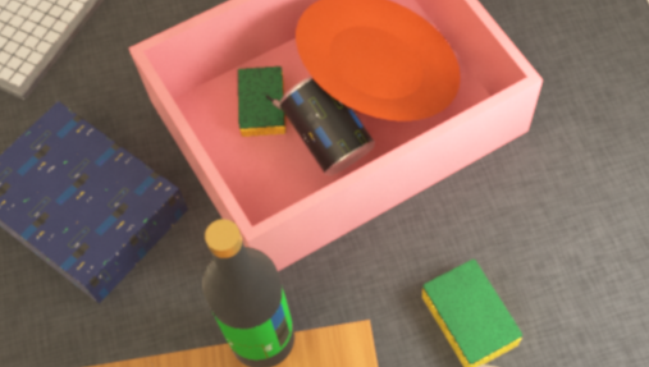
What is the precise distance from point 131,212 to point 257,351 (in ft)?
0.78

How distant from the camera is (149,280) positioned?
1.12m

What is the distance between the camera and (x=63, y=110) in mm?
1169

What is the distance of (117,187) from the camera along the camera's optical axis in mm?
1116

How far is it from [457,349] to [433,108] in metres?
0.30

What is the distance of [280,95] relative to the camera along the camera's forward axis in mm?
1200

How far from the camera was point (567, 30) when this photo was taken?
1259 mm

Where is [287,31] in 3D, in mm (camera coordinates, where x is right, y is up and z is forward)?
(-49, 205, 1250)

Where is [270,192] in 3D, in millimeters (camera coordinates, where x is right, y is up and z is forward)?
(-68, -12, 1165)

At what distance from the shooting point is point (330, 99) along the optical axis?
3.633ft

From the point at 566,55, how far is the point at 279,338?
568mm

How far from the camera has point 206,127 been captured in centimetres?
121.4

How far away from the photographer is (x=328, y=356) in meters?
1.07
